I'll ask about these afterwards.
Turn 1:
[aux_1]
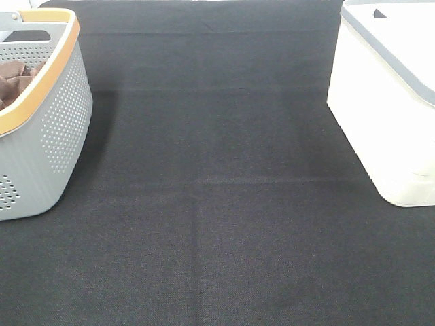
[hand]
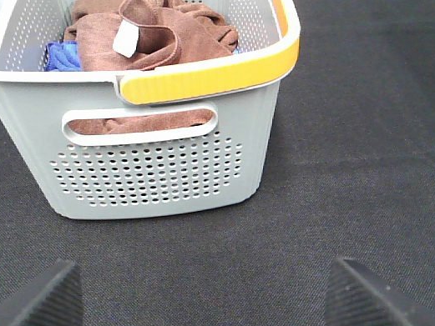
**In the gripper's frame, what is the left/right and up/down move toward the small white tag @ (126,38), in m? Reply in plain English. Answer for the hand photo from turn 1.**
To face the small white tag @ (126,38) head-on, the hand should translate 0.079 m to the left and 0.058 m up.

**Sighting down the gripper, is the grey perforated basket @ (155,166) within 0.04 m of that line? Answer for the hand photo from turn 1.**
no

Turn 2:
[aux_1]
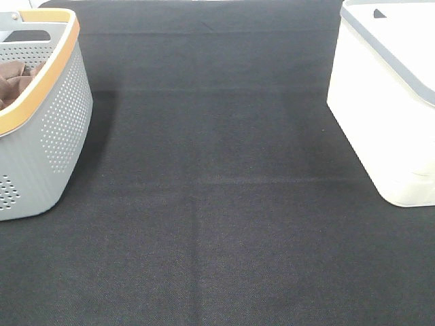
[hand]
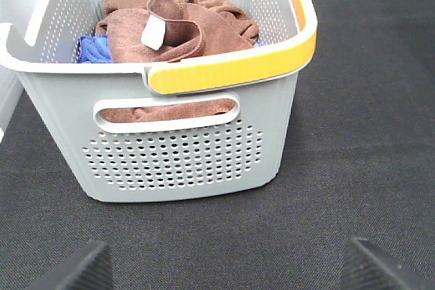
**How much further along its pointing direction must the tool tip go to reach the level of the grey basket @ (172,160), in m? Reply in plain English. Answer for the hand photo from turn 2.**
The forward distance from the fingertips along the tool axis to the grey basket @ (172,160) is 0.248 m.

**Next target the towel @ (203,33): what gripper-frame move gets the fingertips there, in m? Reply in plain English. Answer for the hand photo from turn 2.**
For the jaws to reach the towel @ (203,33), they need to travel 0.020 m to the left, 0.057 m up and 0.350 m forward.

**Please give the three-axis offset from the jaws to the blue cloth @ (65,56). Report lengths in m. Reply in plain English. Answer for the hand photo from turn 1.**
Relative to the gripper's fingertips, the blue cloth @ (65,56) is positioned 0.157 m to the left, 0.035 m up and 0.412 m forward.

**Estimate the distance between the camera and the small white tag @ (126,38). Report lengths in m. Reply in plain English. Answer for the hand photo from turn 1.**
The small white tag @ (126,38) sits 0.450 m from the camera.

